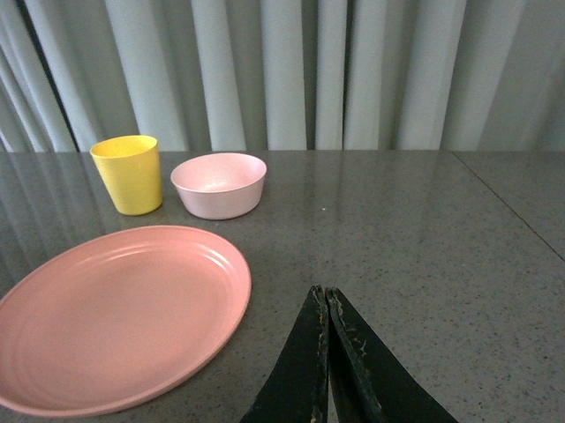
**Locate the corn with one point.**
I don't see the corn anywhere in the frame.

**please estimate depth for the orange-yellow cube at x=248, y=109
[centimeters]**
I can't spot any orange-yellow cube.

**Does this frame include the pink plate?**
yes

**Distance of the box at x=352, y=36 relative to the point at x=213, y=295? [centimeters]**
I can't spot any box.

